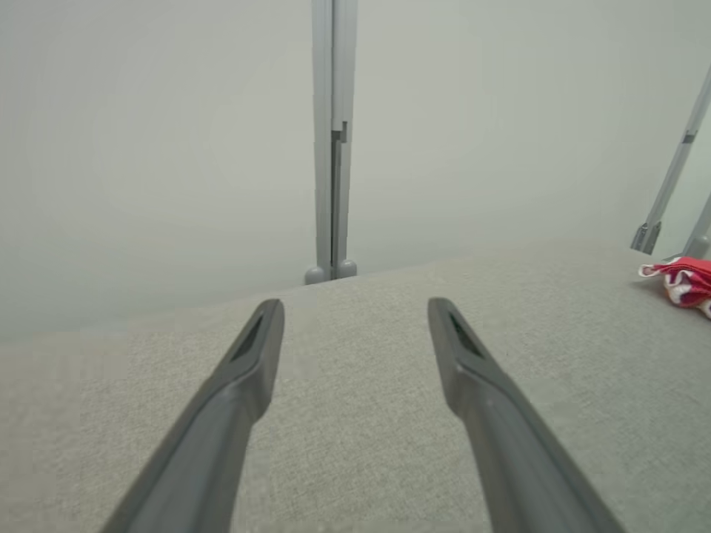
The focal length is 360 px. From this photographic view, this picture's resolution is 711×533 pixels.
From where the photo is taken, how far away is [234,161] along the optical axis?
1.878ft

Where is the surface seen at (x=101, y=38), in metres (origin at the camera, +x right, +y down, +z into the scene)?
(-0.312, -0.280, 0.449)

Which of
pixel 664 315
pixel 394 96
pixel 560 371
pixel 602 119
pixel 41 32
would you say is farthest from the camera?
pixel 602 119

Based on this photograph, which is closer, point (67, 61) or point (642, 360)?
point (642, 360)

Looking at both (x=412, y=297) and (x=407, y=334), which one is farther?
(x=412, y=297)

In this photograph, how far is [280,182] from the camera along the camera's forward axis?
0.61 metres

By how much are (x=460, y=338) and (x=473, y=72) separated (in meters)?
0.71

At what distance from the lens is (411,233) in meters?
0.77

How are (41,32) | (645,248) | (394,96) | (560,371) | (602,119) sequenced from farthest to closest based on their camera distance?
(645,248) > (602,119) > (394,96) > (41,32) > (560,371)

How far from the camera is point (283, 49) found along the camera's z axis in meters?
0.53

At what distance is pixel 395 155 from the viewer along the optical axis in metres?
0.68

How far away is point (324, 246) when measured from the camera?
2.313ft

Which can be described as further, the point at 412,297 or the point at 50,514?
the point at 412,297

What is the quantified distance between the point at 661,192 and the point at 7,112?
1436 mm

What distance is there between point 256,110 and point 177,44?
125 mm

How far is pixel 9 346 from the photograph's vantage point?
11.97 inches

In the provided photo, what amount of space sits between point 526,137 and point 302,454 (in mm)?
786

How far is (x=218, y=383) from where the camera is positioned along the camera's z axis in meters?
0.07

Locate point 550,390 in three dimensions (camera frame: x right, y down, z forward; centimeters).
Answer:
(14.1, 8.9, 25.2)

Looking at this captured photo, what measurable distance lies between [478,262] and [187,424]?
45.2 centimetres

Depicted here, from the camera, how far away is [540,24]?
0.67 m

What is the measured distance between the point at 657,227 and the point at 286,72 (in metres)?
1.14

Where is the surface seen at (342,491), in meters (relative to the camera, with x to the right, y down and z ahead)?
(-0.007, 0.119, 0.186)
